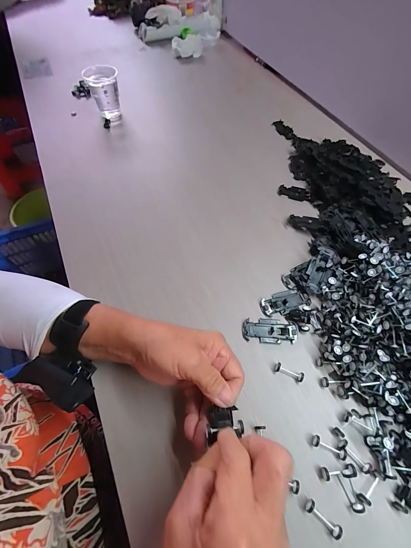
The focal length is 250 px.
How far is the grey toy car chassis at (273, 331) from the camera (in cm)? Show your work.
Edge pixels: (241, 329), (298, 333)
Physical size ≈ 7.0 cm
Size in the image = √((298 − 241)² + (333 − 329)²) = 57 px
Distance from the camera = focal length × physical size ÷ size in the image = 250 × 7.0 ÷ 57 = 30.7 cm
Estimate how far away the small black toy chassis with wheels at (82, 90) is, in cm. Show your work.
Edge pixels: (71, 91), (90, 91)
Physical size ≈ 4.3 cm
Size in the image = 90 − 71 = 19 px
Distance from the camera = focal length × physical size ÷ size in the image = 250 × 4.3 ÷ 19 = 56.6 cm
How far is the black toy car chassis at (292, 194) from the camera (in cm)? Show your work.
Edge pixels: (277, 189), (310, 196)
Physical size ≈ 5.9 cm
Size in the image = √((310 − 277)² + (196 − 189)²) = 34 px
Distance from the camera = focal length × physical size ÷ size in the image = 250 × 5.9 ÷ 34 = 43.4 cm
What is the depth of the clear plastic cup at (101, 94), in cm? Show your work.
Edge pixels: (93, 66), (118, 120)
Physical size ≈ 12.6 cm
Size in the image = √((118 − 93)² + (120 − 66)²) = 60 px
Distance from the camera = focal length × physical size ÷ size in the image = 250 × 12.6 ÷ 60 = 52.5 cm
